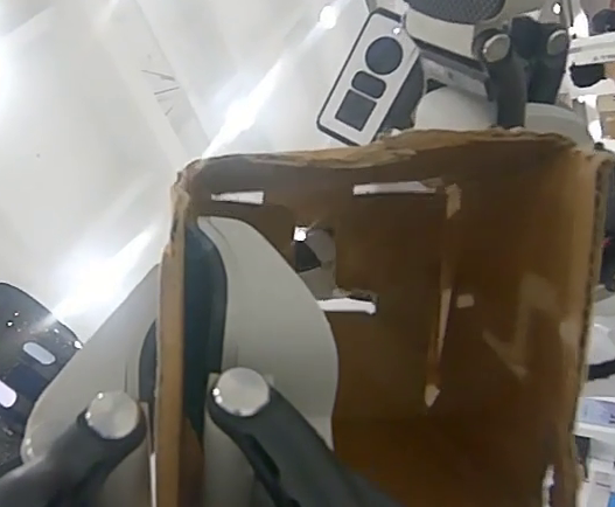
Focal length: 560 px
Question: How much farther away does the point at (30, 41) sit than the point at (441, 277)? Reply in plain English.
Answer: By about 360.3 centimetres.

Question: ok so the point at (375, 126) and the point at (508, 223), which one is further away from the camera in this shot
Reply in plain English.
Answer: The point at (375, 126) is further.

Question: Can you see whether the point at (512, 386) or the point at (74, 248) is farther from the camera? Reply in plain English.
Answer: The point at (74, 248) is further.

